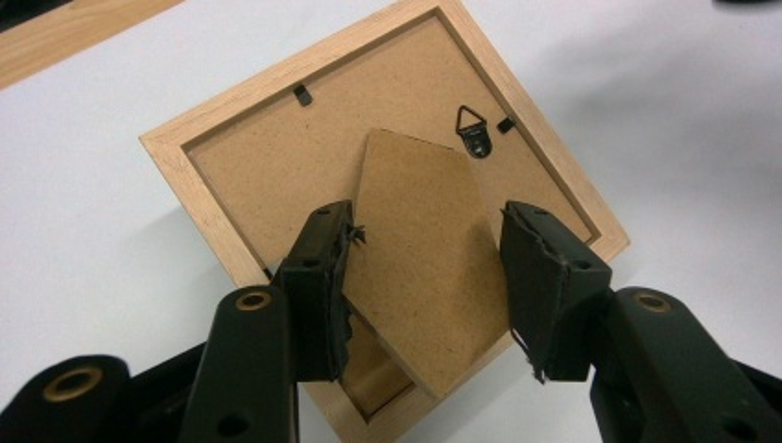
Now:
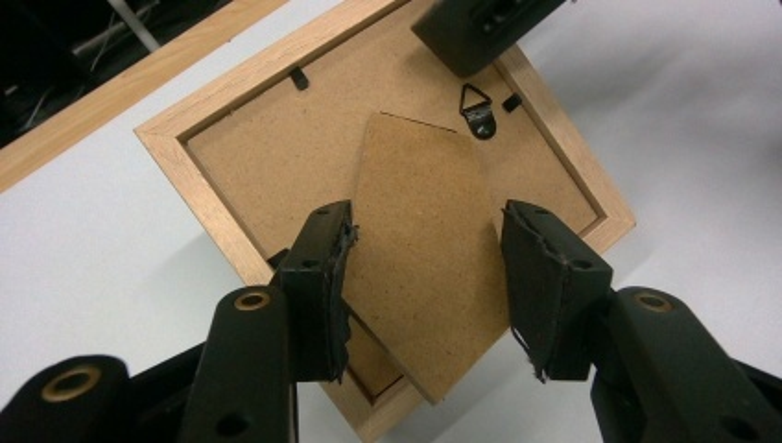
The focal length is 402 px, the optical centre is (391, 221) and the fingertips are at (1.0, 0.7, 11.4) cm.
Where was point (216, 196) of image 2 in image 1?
[216, 204]
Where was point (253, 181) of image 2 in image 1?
[254, 191]
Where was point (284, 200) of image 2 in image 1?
[284, 210]
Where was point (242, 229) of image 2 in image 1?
[241, 238]
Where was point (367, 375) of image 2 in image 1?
[362, 392]
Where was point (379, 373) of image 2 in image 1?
[373, 390]
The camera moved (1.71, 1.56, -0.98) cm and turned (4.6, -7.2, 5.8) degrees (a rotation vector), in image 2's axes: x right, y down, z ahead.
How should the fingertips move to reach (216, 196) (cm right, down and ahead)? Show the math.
In image 1: (216, 204)
Lens distortion: small
Corrected for the turn = (216, 204) rotated by (-4.6, 7.2, -5.8) degrees = (274, 251)
Disparity in x = 274 - 216 = 58 px
Pixels from centre = 274 - 391 = -117 px
Depth = (focal length * move right - pixels from centre * move ahead) / disparity = (402 * 1.71 - (-117) * (-0.98)) / 58 = (687.42 - 114.66) / 58 = 572.76 / 58 = 9.9 cm
Right of the camera = (x - centre x) * depth / focal length = (216 - 391) * 9.9 / 402 = -4.3 cm
Down from the camera = (y - centre y) * depth / focal length = (196 - 221) * 9.9 / 402 = -0.6 cm
Offset = (right, down, depth) - fingertips = (-4.3, -0.6, 9.9) - (1.0, 0.7, 11.4) = (-5.3, -1.3, -1.5) cm
Between the fingers? no
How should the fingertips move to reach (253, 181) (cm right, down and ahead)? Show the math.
In image 1: (254, 191)
Lens distortion: small
Corrected for the turn = (254, 191) rotated by (-4.6, 7.2, -5.8) degrees = (308, 235)
Disparity in x = 308 - 253 = 55 px
Pixels from centre = 308 - 391 = -83 px
Depth = (focal length * move right - pixels from centre * move ahead) / disparity = (402 * 1.71 - (-83) * (-0.98)) / 55 = (687.42 - 81.34) / 55 = 606.08 / 55 = 11.0 cm
Right of the camera = (x - centre x) * depth / focal length = (253 - 391) * 11.0 / 402 = -3.8 cm
Down from the camera = (y - centre y) * depth / focal length = (181 - 221) * 11.0 / 402 = -1.1 cm
Offset = (right, down, depth) - fingertips = (-3.8, -1.1, 11.0) - (1.0, 0.7, 11.4) = (-4.8, -1.8, -0.4) cm
Between the fingers? no
